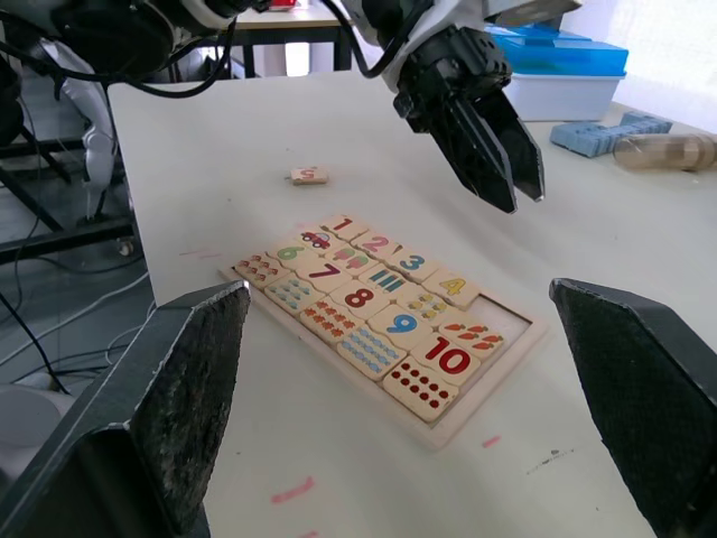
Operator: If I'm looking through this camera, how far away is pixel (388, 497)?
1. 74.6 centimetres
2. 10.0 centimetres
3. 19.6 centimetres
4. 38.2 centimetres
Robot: 3
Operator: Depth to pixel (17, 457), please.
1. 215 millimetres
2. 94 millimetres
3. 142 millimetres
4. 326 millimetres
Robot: 4
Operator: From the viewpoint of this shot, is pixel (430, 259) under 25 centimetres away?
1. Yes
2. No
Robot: 2
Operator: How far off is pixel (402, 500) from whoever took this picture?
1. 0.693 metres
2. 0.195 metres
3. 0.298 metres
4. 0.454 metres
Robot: 2
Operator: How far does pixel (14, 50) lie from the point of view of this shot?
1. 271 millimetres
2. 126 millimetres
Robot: 1
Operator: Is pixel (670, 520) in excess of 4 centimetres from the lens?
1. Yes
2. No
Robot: 1
